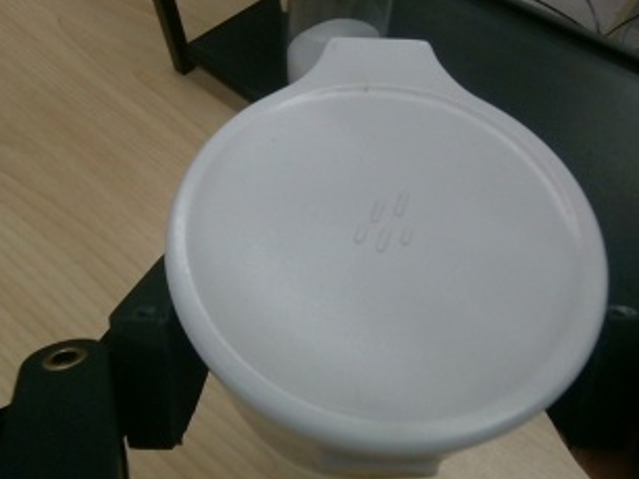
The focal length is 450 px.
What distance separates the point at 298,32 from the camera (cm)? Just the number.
23.4

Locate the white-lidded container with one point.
386,267

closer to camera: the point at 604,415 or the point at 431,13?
point at 604,415

